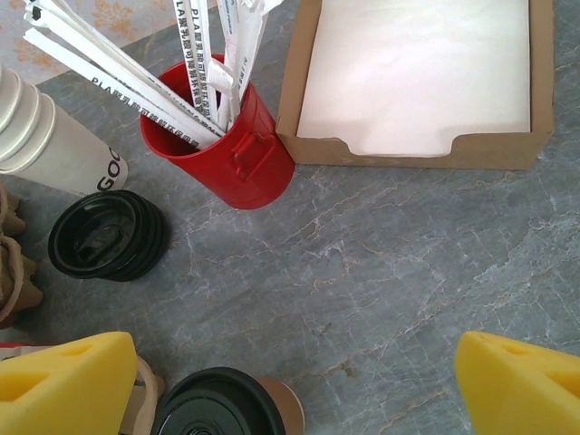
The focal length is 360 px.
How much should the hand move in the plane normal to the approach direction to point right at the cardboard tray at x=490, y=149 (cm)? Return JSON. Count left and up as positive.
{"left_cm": -15, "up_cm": 0}

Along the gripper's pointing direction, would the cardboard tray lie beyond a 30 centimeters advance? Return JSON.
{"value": false}

